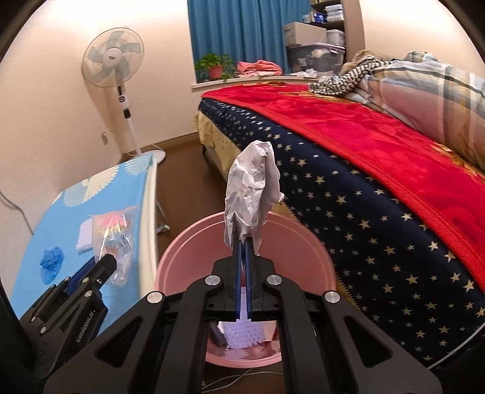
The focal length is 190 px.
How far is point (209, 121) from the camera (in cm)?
73.6
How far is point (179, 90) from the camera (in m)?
1.27
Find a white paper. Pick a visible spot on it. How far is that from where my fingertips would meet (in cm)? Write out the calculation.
Where the fingertips would meet: at (243, 250), depth ≈ 12.9 cm
White paper: at (253, 178), depth ≈ 11.2 cm
Ahead = object depth - fingertip depth = 11.2 - 12.9 = -1.7 cm
Right of the fingertips ≈ 0.6 cm
Down from the fingertips ≈ -4.9 cm
Distance = √(ahead² + right² + down²) = √((-1.7)² + 0.6² + (-4.9)²) = 5.2 cm
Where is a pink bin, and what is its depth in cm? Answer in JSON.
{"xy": [299, 256], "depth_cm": 29.6}
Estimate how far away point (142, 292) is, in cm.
20.2
